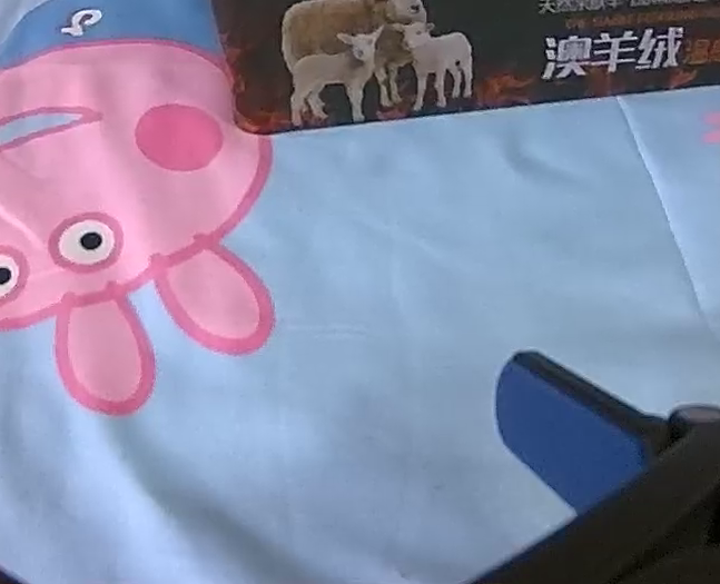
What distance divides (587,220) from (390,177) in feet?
0.199

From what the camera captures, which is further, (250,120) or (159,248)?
(250,120)

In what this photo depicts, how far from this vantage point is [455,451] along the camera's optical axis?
0.636 feet

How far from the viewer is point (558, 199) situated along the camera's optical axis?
239 mm

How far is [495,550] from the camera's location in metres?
0.179

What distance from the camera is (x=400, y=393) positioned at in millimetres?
205

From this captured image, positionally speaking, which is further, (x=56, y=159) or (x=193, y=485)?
(x=56, y=159)

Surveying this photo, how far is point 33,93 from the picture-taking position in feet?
0.948

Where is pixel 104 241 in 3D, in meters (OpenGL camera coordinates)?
(-0.077, 0.014, -0.240)

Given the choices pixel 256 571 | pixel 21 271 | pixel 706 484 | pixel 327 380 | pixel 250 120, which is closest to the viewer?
pixel 706 484

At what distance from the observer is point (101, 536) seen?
0.601 ft

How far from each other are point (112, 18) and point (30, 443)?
0.637ft

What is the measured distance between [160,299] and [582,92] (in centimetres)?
15.1

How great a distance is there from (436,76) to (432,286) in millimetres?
72

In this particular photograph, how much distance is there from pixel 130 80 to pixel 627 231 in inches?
7.15

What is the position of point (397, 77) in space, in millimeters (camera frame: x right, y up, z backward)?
(12, 66, -252)

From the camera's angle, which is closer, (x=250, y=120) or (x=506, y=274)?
(x=506, y=274)

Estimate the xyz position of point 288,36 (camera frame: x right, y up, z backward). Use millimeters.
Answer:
(-20, 76, -237)

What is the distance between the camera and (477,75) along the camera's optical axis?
25.5 centimetres

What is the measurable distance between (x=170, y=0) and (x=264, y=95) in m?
0.105

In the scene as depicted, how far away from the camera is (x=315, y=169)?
0.254 m

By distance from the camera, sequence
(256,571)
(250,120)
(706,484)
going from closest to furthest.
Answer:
(706,484), (256,571), (250,120)

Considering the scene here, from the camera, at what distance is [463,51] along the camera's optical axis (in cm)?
24.7
